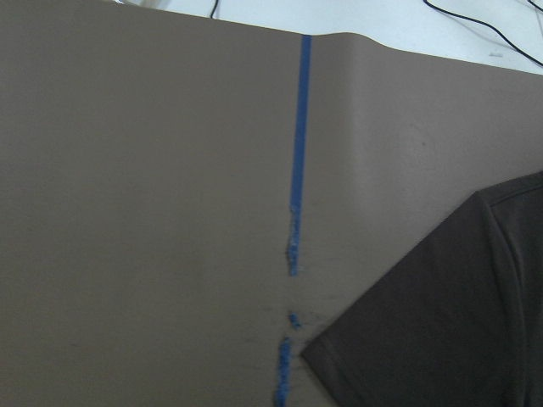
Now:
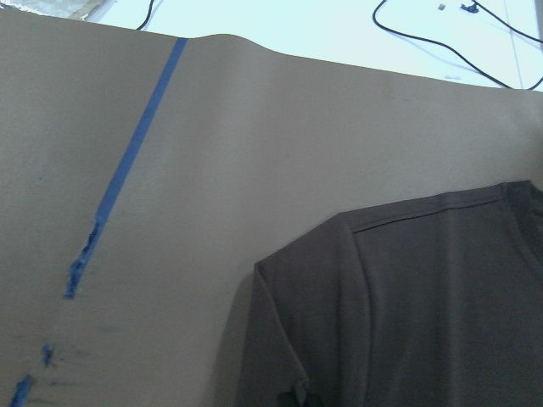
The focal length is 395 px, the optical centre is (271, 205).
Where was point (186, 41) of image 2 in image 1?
[310, 39]
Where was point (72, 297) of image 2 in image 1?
[296, 274]
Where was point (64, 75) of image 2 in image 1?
[214, 75]
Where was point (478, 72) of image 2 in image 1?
[515, 50]
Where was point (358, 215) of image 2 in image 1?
[490, 192]
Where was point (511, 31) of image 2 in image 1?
[535, 8]
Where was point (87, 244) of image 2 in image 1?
[294, 230]
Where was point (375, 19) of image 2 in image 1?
out of view
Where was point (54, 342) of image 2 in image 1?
[296, 311]
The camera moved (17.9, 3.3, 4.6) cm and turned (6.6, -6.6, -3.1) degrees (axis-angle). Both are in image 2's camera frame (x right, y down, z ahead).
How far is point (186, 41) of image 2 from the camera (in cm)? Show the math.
Same point in image 1: (310, 39)
Lens distortion: small
With the camera's turn undone = (310, 39) rotated by (-6.6, 6.6, 3.1) degrees = (362, 91)
Parallax in x = 362 - 186 = 176 px
Pixels from centre = 362 - 271 = 91 px
Depth = (focal length × move right - pixels from centre × move ahead) / parallax = (395 × 17.9 - 91 × 4.6) / 176 = (7070.5 - 418.6) / 176 = 6651.9 / 176 = 37.8 cm
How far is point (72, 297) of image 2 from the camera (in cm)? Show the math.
Same point in image 1: (296, 274)
Lens distortion: small
With the camera's turn undone = (296, 274) rotated by (-6.6, 6.6, 3.1) degrees = (338, 326)
Parallax in x = 338 - 72 = 266 px
Pixels from centre = 338 - 271 = 67 px
Depth = (focal length × move right - pixels from centre × move ahead) / parallax = (395 × 17.9 - 67 × 4.6) / 266 = (7070.5 - 308.2) / 266 = 6762.3 / 266 = 25.4 cm
